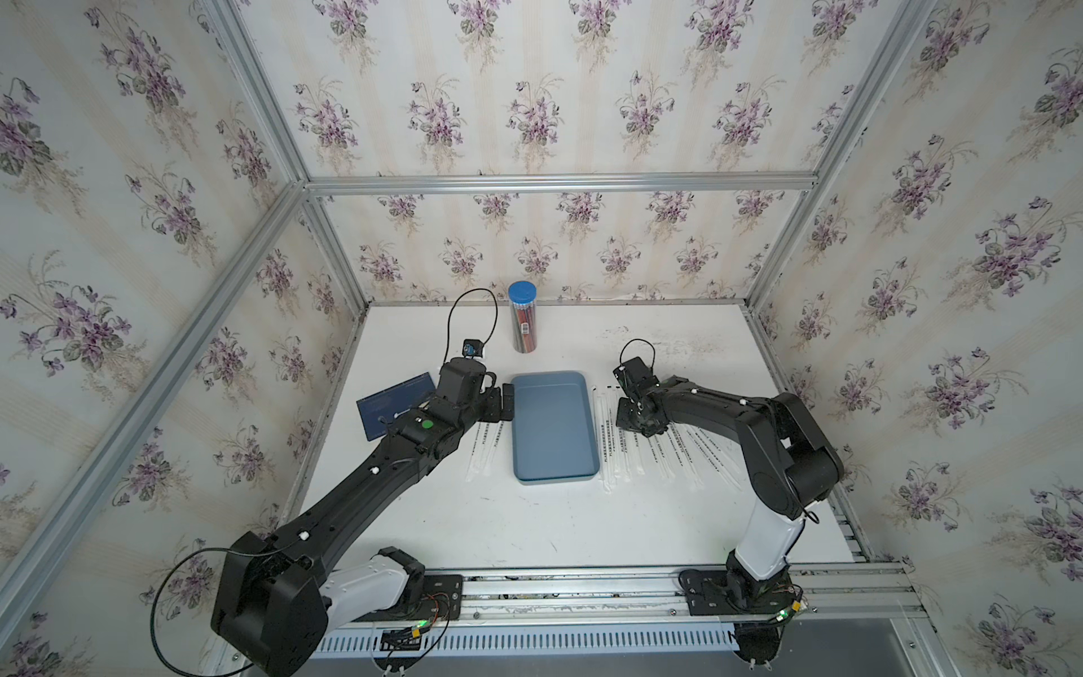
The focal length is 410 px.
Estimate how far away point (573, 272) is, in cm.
120.8
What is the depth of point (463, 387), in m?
0.610
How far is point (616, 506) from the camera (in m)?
0.862
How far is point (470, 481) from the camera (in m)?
0.892
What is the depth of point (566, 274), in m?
1.207
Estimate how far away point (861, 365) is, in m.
0.897
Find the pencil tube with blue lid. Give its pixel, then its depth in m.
(523, 294), 0.978 m
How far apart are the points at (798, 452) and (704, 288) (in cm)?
81.9
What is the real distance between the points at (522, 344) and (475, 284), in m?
0.267
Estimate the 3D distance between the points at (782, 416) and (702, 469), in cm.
40.3
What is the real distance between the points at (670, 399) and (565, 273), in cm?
62.4
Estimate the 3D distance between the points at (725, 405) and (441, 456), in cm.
40.3
